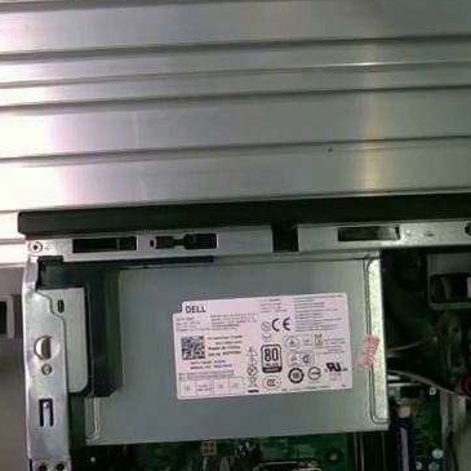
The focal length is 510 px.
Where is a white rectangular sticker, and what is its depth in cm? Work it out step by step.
Pixel: (260, 345)
Edges: (175, 351), (349, 340)
Apparent span = sqrt((349 - 175)**2 + (351 - 340)**2) = 174 px
True span ~ 7.6 cm
Depth = focal length * true span / apparent span = 510 * 7.6 / 174 = 22.3 cm
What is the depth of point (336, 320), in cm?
22.4
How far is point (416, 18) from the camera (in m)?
0.389
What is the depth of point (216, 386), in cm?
22.2
